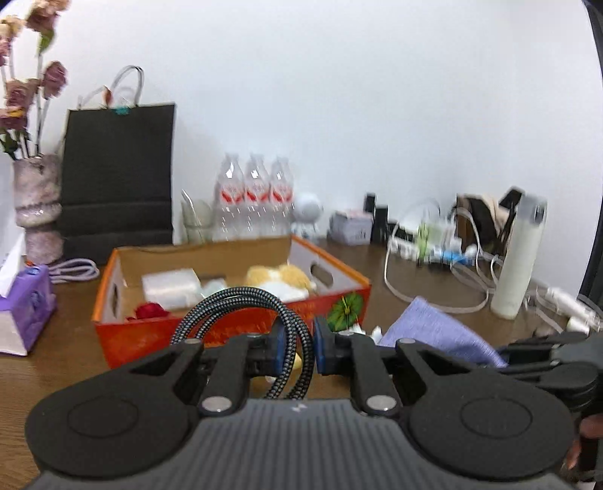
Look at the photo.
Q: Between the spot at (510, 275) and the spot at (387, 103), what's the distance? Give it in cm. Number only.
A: 64.4
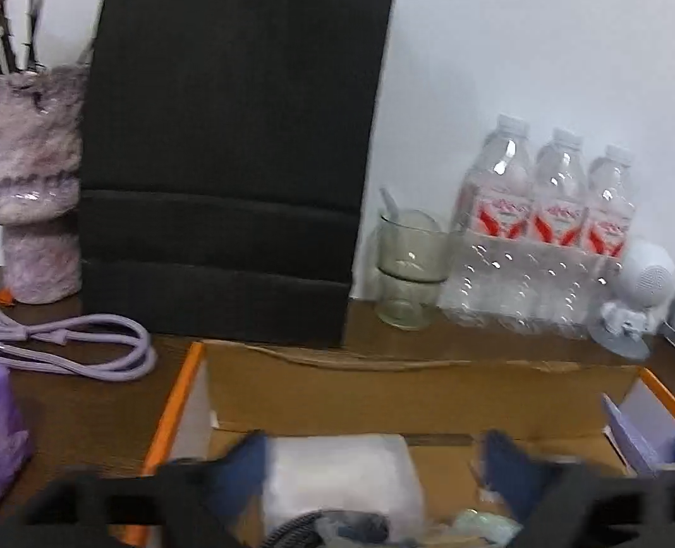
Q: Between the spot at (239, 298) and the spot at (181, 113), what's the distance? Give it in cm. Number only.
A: 16.8
